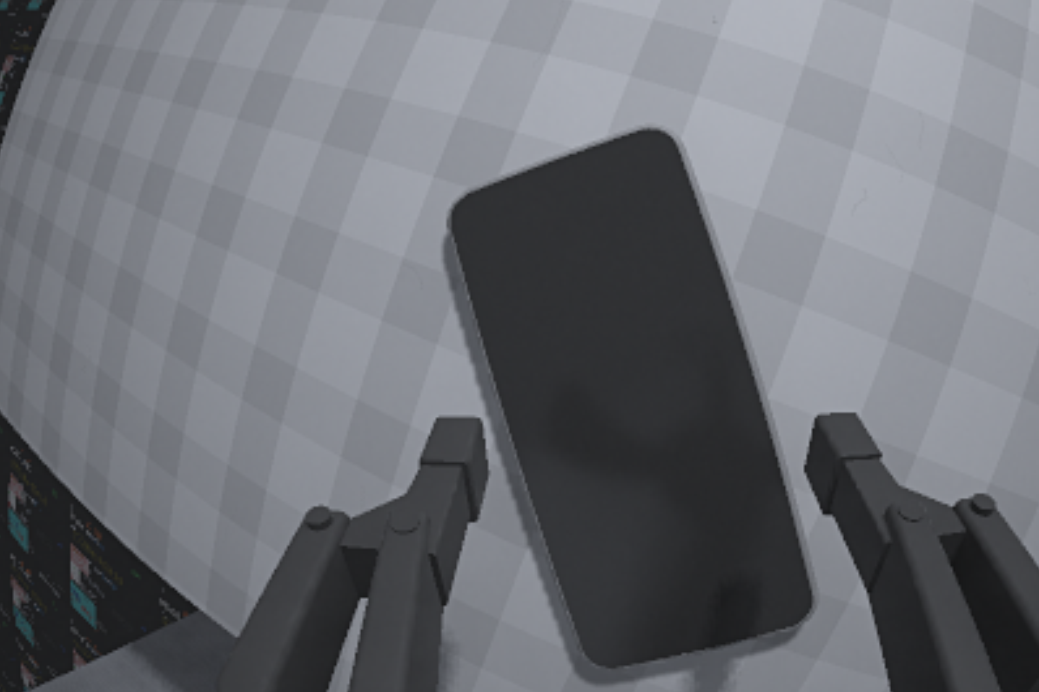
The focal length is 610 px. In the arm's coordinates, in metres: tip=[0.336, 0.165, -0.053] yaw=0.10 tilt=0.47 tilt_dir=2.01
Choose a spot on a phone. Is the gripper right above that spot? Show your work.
Phone: pixel (633, 400)
Spot straight below the gripper: (664, 421)
Offset right in the image ≈ -0.009 m
Offset up in the image ≈ 0.005 m
Image right, in the arm's axes = (cos(yaw), sin(yaw)) = (cos(0.10), sin(0.10)) = (0.995, 0.100)
Image up, in the arm's axes = (-sin(yaw), cos(yaw)) = (-0.100, 0.995)
Move = offset right × image right + offset up × image up = -0.009 × (0.995, 0.100) + 0.005 × (-0.100, 0.995) = (-0.009, 0.004) m
Target = tip + move = (0.336, 0.165) + (-0.009, 0.004) = (0.327, 0.169) m
Length of the move = √((-0.009)² + 0.004²) = 0.010 m
Lined up (within 0.02 m)? 0.010 < 0.02, so yes
